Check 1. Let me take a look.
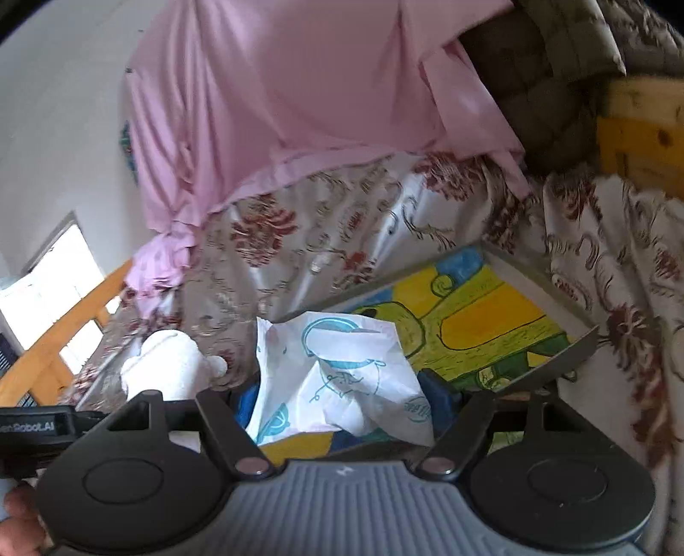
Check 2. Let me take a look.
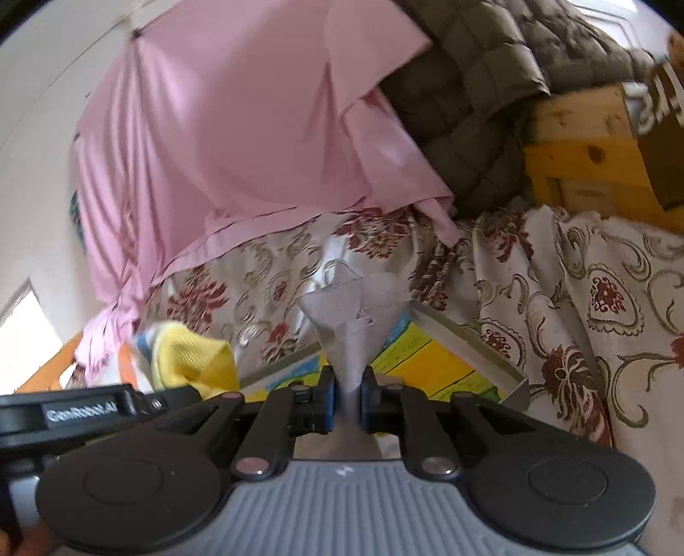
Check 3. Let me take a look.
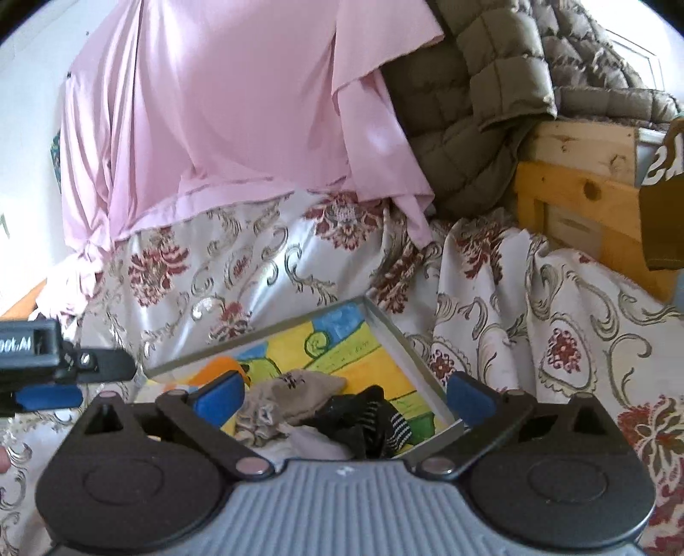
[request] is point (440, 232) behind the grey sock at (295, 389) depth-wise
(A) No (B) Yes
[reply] B
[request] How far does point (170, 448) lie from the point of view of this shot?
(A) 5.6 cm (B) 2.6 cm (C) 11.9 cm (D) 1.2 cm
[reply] A
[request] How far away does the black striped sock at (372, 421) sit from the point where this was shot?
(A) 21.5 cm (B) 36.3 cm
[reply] A
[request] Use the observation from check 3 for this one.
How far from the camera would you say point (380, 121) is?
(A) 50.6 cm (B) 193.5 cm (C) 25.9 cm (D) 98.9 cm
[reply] A
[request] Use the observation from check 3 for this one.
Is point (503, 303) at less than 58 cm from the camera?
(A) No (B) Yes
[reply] B
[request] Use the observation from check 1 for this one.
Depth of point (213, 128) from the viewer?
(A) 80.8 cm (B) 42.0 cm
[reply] A
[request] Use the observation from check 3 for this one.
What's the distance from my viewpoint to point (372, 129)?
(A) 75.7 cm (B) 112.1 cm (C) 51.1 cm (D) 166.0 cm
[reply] C
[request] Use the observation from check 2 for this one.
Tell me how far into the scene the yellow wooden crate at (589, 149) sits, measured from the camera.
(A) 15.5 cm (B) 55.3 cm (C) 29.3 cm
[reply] C
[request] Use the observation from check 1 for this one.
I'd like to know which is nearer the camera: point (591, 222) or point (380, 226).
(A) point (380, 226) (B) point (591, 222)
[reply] B
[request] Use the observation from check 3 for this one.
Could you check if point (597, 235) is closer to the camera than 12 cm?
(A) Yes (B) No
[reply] B
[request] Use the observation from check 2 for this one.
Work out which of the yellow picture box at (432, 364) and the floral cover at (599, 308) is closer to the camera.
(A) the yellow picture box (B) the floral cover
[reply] B
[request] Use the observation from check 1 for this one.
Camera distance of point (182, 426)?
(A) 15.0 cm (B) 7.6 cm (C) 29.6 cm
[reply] B
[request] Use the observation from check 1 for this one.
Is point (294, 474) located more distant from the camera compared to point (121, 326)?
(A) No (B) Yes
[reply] A
